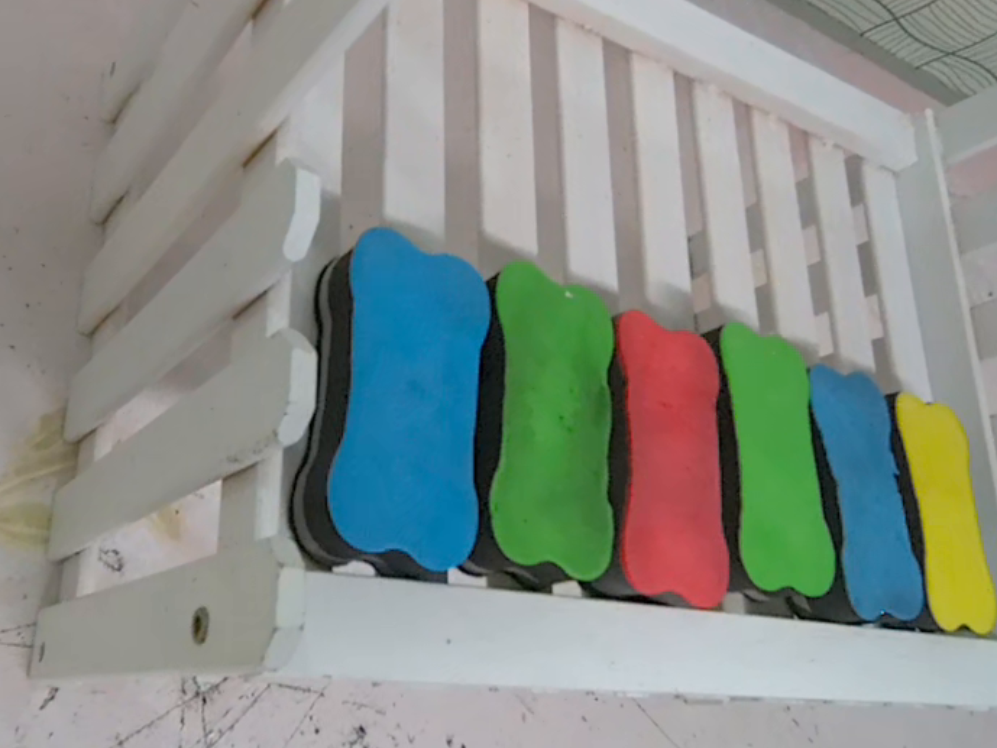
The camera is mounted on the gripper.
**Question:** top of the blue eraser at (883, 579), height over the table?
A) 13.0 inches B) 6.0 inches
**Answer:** B

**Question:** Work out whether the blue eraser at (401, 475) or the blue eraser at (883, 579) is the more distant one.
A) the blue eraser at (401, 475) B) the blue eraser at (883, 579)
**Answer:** B

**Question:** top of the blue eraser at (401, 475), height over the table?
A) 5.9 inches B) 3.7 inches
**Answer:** A

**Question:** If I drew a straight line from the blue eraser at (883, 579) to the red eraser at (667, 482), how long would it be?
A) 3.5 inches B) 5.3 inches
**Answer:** A

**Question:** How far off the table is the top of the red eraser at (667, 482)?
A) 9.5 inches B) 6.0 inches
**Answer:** B

